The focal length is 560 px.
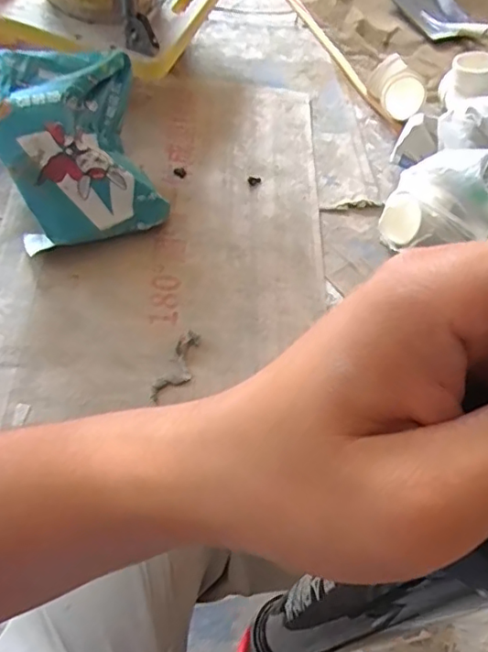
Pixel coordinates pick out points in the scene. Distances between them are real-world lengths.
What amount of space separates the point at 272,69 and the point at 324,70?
0.155 meters

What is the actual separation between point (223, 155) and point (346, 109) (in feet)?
1.344

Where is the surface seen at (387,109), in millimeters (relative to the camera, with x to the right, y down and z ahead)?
(390, -581, 1540)

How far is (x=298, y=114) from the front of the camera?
5.112ft

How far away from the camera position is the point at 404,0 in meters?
2.022

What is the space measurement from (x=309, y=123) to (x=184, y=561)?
4.251 ft

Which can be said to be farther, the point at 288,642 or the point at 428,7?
the point at 428,7

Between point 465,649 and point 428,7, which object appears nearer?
point 465,649

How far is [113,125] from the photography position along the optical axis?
4.119 feet

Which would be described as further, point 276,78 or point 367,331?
point 276,78

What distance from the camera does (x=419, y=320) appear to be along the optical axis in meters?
0.116

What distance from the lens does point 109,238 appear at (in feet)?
4.041

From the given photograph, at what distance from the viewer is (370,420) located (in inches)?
4.67

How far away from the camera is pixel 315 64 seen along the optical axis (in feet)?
5.645

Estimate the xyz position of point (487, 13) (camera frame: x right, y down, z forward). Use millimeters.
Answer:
(854, -1087, 2008)

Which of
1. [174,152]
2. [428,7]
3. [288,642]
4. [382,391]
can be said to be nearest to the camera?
[382,391]

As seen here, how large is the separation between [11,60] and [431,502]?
118.0cm

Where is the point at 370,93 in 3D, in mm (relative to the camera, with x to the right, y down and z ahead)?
(355, -644, 1599)

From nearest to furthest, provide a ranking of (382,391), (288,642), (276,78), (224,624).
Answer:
(382,391), (288,642), (224,624), (276,78)

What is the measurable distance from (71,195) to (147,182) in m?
0.152

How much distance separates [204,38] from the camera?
172.9 centimetres

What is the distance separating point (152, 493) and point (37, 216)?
3.603 ft

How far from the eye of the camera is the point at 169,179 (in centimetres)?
135.5
